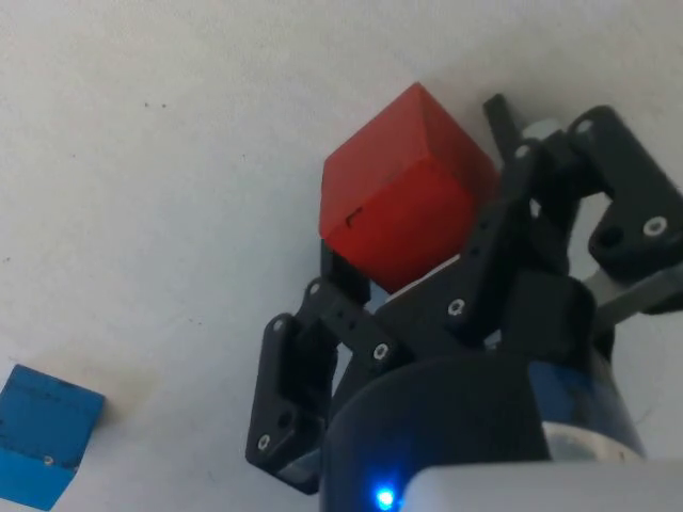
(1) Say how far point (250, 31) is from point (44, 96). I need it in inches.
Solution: Approx. 3.3 in
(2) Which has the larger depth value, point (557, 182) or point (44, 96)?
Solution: Point (44, 96)
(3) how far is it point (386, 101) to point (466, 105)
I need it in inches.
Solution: Approx. 1.2 in
